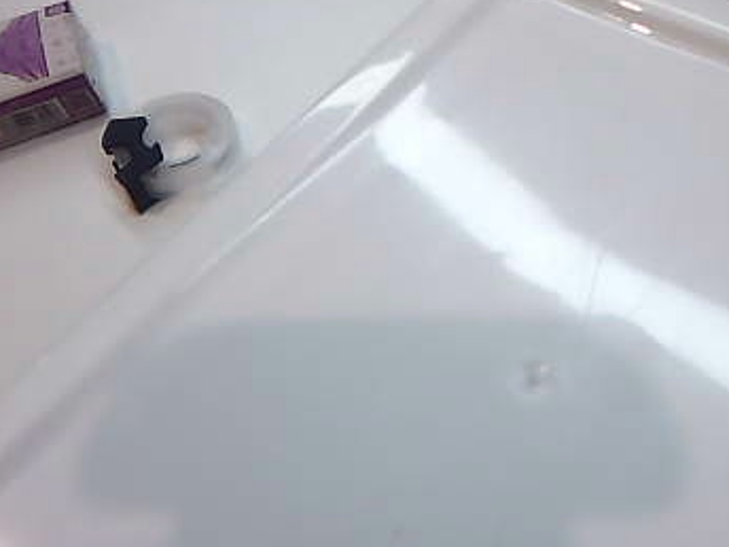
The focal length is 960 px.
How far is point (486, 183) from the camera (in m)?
0.180
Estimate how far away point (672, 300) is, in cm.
16.4
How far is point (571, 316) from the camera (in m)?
0.164
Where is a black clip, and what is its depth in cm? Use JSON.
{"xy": [123, 136], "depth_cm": 38.6}
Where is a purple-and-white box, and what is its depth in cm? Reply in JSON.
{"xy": [5, 83], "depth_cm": 39.8}
